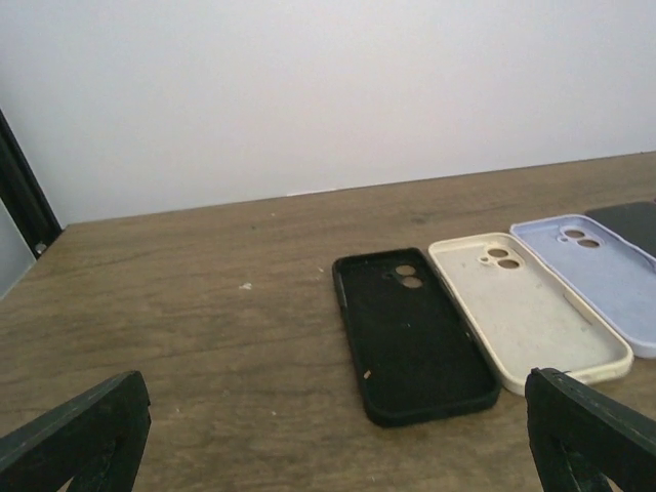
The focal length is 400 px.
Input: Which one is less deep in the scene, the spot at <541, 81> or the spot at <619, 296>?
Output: the spot at <619, 296>
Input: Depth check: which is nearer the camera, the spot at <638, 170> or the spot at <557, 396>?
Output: the spot at <557, 396>
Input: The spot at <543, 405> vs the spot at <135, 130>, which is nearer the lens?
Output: the spot at <543, 405>
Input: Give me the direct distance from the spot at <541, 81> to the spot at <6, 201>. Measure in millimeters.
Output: approximately 633 mm
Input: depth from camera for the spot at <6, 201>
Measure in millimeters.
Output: approximately 448 mm
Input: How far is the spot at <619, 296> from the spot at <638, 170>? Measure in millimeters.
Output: approximately 262 mm
